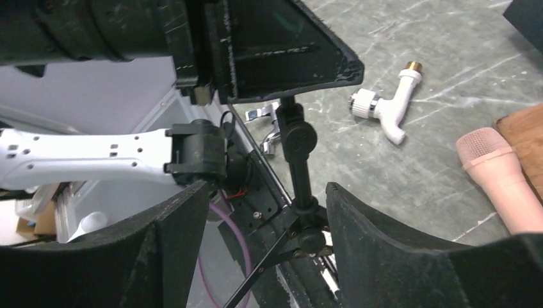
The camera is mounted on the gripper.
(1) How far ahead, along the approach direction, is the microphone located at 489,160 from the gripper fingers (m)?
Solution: approx. 0.091 m
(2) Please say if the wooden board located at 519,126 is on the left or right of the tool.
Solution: right
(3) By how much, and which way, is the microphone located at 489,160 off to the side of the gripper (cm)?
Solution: 21.8 cm to the right
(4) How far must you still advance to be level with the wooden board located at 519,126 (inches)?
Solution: approx. 5.2 in
